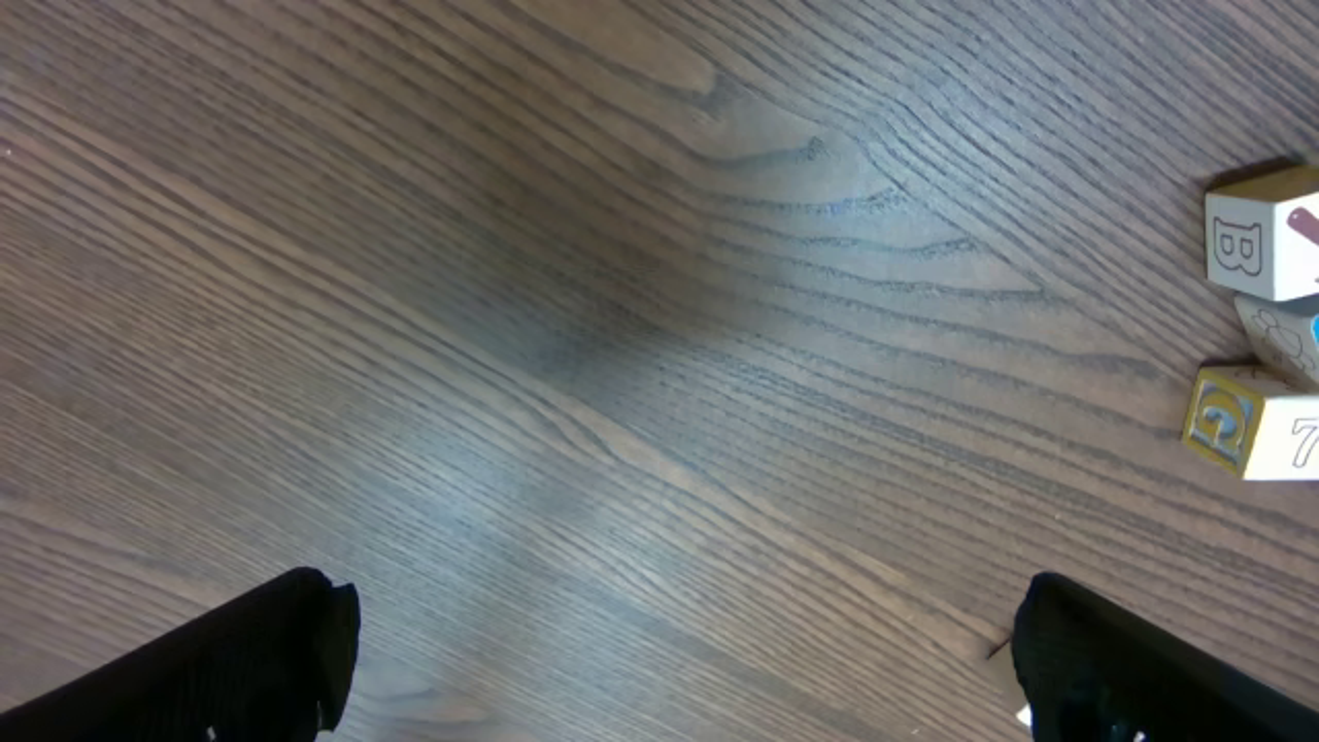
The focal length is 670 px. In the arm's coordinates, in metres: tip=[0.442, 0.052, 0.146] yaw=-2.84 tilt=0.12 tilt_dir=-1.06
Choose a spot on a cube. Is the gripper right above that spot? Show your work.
Cube: at (1262, 213)
Going straight down, the gripper lands at: (670, 323)
Error right in the image ~ 0.171 m
Error up in the image ~ 0.045 m
Image right, in the arm's axes = (cos(yaw), sin(yaw)) = (cos(-2.84), sin(-2.84)) = (-0.955, -0.297)
Image up, in the arm's axes = (-sin(yaw), cos(yaw)) = (0.297, -0.955)
Move = error right * image right + error up * image up = 0.171 * (-0.955, -0.297) + 0.045 * (0.297, -0.955) = (-0.150, -0.094) m
Target = tip + move = (0.442, 0.052) + (-0.150, -0.094) = (0.292, -0.042) m
Distance to move = sqrt((-0.150)**2 + (-0.094)**2) = 0.177 m
Lined up (within 0.02 m)? 0.177 >= 0.02, so no
